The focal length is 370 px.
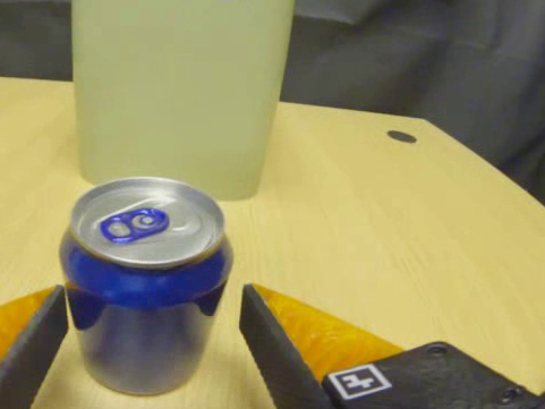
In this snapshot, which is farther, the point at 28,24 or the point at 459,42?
the point at 459,42

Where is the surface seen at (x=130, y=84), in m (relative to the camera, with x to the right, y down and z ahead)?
(-0.111, -0.109, 0.258)

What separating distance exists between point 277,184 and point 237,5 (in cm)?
21.4

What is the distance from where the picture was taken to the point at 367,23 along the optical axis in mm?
638

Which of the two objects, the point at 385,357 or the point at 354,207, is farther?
the point at 354,207

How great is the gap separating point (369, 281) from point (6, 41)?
32.68 inches

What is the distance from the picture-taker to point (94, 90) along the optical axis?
0.255 meters

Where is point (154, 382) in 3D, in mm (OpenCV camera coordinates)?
(-45, 97, 145)

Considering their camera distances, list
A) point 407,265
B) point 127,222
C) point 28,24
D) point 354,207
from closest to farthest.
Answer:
point 127,222 < point 407,265 < point 354,207 < point 28,24

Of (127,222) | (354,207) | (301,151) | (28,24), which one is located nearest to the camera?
(127,222)

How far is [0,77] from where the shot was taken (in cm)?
58.8

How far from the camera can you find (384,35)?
2.146 ft

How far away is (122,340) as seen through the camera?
0.392 ft

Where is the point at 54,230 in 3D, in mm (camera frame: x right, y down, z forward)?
(-161, 29, 239)

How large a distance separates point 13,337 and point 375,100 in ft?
2.544

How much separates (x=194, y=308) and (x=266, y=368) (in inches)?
1.55

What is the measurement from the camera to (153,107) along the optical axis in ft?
0.902

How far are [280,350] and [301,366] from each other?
1.4cm

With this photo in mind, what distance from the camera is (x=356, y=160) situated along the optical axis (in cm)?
48.3

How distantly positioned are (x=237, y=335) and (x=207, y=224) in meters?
0.114

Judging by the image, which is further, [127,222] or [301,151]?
[301,151]

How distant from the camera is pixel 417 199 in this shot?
404 millimetres

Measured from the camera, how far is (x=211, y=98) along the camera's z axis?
0.921 feet
